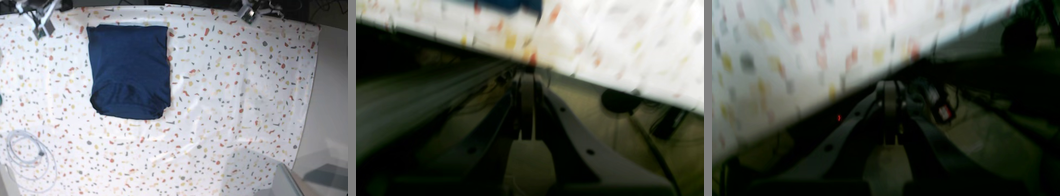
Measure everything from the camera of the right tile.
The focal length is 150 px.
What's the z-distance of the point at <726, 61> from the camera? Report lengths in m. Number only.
0.148
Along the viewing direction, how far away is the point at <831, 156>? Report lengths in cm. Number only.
6.1
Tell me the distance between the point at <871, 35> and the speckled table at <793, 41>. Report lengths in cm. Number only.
7.9
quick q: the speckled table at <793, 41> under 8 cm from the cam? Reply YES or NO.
NO
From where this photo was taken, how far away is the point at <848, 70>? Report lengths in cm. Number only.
15.4
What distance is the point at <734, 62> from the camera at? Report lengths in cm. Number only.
14.9
